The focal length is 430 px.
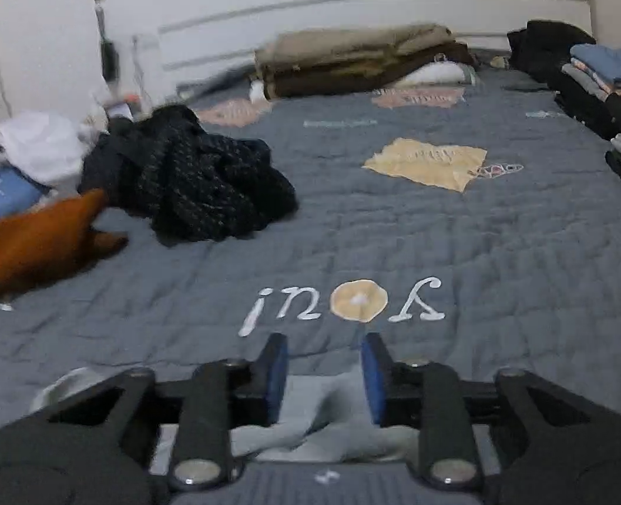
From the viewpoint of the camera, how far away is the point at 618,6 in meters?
1.232

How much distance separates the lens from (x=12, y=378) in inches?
15.14

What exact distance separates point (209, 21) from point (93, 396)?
5.752ft

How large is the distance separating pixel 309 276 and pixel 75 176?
2.538ft

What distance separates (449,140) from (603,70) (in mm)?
424

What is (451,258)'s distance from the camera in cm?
48.1

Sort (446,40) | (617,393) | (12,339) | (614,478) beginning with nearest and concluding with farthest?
(614,478) < (617,393) < (12,339) < (446,40)

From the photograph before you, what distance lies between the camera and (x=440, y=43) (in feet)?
4.191

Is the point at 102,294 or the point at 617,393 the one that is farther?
the point at 102,294

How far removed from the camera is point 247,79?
1.502 metres

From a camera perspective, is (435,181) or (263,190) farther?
(435,181)

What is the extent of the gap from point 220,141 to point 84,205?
220mm

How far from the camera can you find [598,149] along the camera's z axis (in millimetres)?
711

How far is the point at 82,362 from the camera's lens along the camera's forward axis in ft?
1.317

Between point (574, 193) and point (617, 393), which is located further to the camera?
point (574, 193)

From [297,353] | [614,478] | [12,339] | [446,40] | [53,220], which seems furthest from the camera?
[446,40]

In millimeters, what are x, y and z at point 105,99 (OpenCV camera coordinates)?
(-971, -712, 1812)

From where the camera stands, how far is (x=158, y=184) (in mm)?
570

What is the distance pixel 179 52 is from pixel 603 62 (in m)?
1.519

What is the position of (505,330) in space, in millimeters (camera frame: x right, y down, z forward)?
(179, 73, 372)

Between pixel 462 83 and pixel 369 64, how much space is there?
0.297 metres

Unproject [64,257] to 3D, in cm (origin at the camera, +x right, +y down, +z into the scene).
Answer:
(-33.8, 0.8, 53.6)

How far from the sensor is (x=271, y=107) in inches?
48.09
